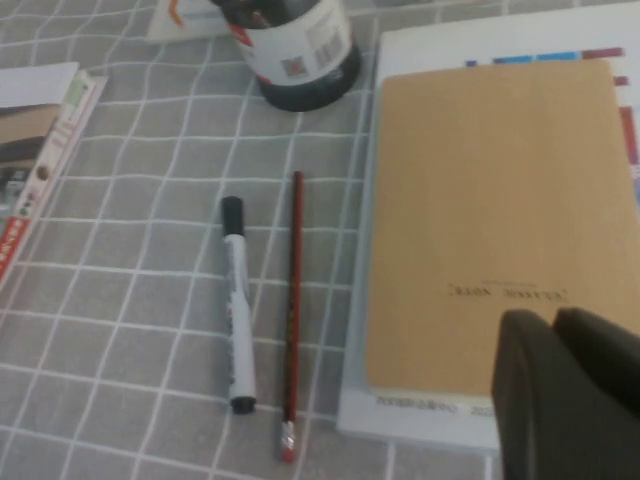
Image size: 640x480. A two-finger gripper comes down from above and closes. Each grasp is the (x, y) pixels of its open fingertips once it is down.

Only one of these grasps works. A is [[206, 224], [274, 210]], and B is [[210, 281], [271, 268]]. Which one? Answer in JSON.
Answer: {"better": "B", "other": "off_balance"}

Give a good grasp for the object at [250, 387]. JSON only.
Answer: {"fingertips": [[216, 303], [267, 290]]}

